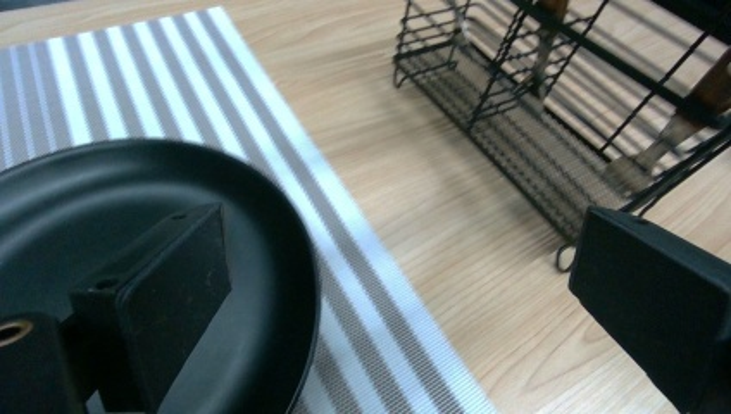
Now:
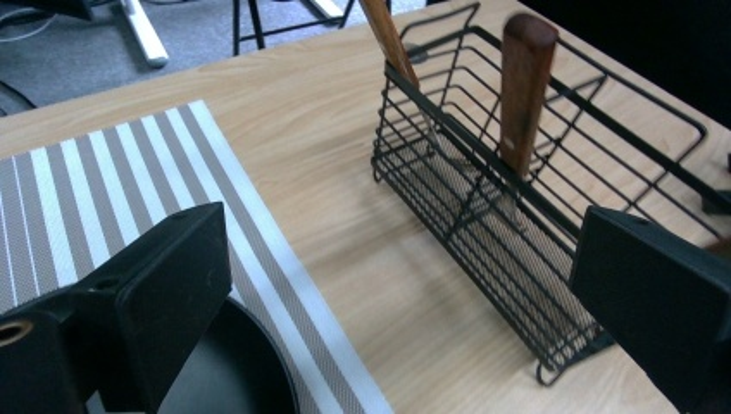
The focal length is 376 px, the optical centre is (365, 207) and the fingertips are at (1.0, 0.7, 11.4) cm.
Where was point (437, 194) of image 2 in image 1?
[461, 94]
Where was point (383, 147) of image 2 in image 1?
[407, 49]
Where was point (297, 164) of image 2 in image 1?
[316, 68]
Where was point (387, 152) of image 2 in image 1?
[411, 53]
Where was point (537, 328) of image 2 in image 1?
[563, 220]
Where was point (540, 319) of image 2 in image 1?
[569, 213]
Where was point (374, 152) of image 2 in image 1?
[398, 54]
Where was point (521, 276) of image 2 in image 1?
[552, 172]
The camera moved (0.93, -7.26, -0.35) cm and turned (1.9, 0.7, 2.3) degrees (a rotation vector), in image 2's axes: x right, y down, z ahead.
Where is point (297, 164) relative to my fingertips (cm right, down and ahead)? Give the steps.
Same point in image 1: (316, 68)
Lens distortion: small
Without the rotation = (316, 68) rotated by (-1.9, -0.7, -2.3) degrees = (307, 84)
Shift in y = 84 - 164 = -80 px
Pixels from centre = 84 - 207 = -123 px
Depth = (focal length * move down - pixels from centre * move ahead) / shift = (376 * (-7.26) - (-123) * (-0.35)) / (-80) = (-2729.76 - 43.05) / (-80) = -2772.81 / (-80) = 34.7 cm
Right of the camera = (x - centre x) * depth / focal length = (297 - 365) * 34.7 / 376 = -6.3 cm
Down from the camera = (y - centre y) * depth / focal length = (164 - 207) * 34.7 / 376 = -4.0 cm
Offset = (right, down, depth) - fingertips = (-6.3, -4.0, 34.7) - (1.0, 0.7, 11.4) = (-7.3, -4.7, 23.3) cm
Between the fingers? no
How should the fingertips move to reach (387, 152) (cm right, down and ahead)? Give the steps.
Same point in image 1: (411, 53)
Lens distortion: small
Without the rotation = (411, 53) rotated by (-1.9, -0.7, -2.3) degrees = (400, 66)
Shift in y = 66 - 152 = -86 px
Pixels from centre = 66 - 207 = -141 px
Depth = (focal length * move down - pixels from centre * move ahead) / shift = (376 * (-7.26) - (-141) * (-0.35)) / (-86) = (-2729.76 - 49.35) / (-86) = -2779.11 / (-86) = 32.3 cm
Right of the camera = (x - centre x) * depth / focal length = (387 - 365) * 32.3 / 376 = 1.9 cm
Down from the camera = (y - centre y) * depth / focal length = (152 - 207) * 32.3 / 376 = -4.7 cm
Offset = (right, down, depth) - fingertips = (1.9, -4.7, 32.3) - (1.0, 0.7, 11.4) = (0.9, -5.4, 20.9) cm
Between the fingers? no
